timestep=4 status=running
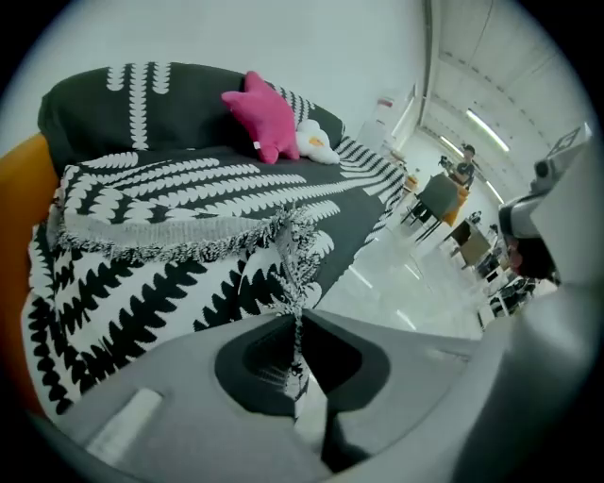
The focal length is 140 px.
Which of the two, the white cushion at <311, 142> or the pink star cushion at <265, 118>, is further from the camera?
The more distant is the white cushion.

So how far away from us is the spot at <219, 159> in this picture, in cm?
About 32.7 cm from the camera.

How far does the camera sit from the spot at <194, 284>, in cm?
12.7 cm or so.

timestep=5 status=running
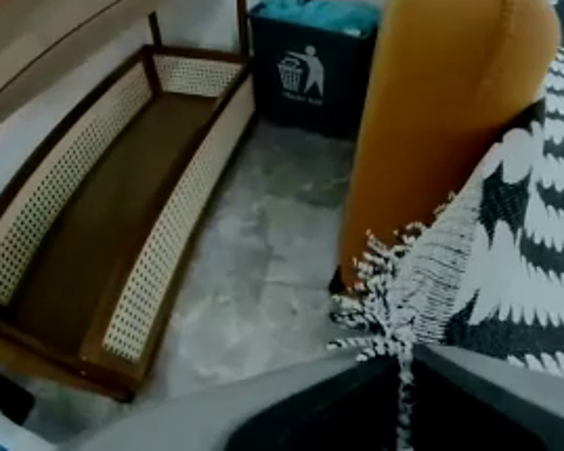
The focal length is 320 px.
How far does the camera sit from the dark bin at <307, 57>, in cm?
I'd say 63.9 cm.

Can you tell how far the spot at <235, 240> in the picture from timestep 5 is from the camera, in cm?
The camera is 64.8 cm from the spot at <235, 240> in the picture from timestep 5.

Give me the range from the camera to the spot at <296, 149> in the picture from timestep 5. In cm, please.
I'd estimate 77.5 cm.

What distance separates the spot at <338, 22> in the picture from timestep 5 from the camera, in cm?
58.5 cm, roughly.

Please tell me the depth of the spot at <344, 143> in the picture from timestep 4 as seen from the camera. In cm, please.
That's 100.5 cm.

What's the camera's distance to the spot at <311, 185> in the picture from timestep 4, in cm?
Around 40.6 cm.

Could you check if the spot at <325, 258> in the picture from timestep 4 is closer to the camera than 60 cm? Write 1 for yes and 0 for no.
1

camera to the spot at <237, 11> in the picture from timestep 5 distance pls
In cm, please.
Estimated at 60.9 cm.

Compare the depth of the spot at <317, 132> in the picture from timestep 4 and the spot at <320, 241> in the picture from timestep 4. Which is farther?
The spot at <317, 132> in the picture from timestep 4 sits farther back.

